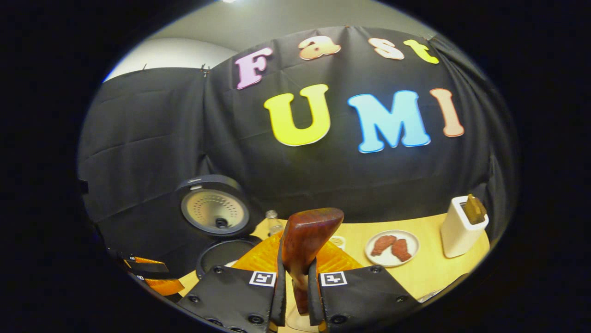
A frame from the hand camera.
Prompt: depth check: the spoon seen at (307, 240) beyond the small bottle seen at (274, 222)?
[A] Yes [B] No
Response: [B] No

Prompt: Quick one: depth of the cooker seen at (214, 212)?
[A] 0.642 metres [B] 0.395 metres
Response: [B] 0.395 metres

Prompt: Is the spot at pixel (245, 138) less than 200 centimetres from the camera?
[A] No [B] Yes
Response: [B] Yes

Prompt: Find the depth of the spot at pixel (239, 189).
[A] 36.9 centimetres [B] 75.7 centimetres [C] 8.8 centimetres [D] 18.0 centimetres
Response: [A] 36.9 centimetres

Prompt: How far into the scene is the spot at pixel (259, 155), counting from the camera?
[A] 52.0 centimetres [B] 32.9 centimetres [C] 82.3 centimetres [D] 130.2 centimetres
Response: [C] 82.3 centimetres

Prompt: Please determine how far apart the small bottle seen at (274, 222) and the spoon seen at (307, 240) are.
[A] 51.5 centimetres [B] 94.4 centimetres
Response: [A] 51.5 centimetres

